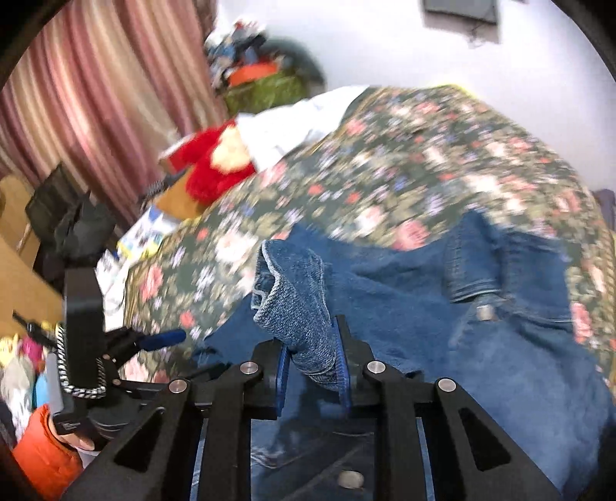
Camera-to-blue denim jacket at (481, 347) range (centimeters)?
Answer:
About 17.1 cm
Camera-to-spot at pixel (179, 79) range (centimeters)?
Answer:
About 109.6 cm
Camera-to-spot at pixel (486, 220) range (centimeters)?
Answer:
About 21.0 cm
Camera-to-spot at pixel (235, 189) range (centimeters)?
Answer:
About 39.4 cm
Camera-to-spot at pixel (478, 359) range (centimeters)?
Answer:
About 16.4 cm
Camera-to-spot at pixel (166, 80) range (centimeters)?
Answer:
About 105.0 cm
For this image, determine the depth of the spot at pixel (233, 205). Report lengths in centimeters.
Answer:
About 36.4 cm
